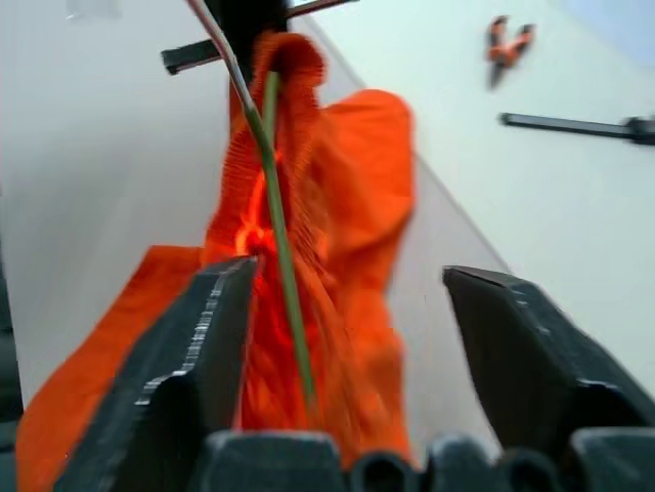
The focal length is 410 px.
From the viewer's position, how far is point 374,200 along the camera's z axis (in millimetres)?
346

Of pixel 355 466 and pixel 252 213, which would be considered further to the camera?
pixel 252 213

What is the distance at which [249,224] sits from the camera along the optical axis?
16.5 centimetres

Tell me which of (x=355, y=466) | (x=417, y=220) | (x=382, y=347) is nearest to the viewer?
(x=355, y=466)

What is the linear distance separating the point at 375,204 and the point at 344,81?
0.191m

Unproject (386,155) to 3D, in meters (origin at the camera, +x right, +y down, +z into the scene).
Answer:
(0.059, -0.082, 0.374)

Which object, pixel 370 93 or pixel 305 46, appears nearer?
pixel 305 46

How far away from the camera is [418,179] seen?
394 mm

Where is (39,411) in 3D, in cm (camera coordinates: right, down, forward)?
(-17.3, 10.3, 24.6)

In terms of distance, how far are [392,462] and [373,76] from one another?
471 millimetres

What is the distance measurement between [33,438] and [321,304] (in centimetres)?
20.6

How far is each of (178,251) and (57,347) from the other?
10.3 cm

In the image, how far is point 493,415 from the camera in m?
0.078

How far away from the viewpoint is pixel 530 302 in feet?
0.234

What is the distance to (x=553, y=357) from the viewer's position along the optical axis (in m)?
0.063

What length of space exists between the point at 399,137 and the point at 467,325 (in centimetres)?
31.7

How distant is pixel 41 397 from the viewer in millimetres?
250

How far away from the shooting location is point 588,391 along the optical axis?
60mm

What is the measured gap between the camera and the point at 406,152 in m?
0.379

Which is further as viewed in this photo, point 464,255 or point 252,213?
point 464,255

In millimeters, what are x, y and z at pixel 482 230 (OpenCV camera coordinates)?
(146, -13, 370)

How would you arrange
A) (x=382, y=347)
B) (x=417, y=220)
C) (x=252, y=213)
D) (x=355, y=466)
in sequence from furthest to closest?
1. (x=417, y=220)
2. (x=382, y=347)
3. (x=252, y=213)
4. (x=355, y=466)

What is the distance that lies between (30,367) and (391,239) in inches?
10.84
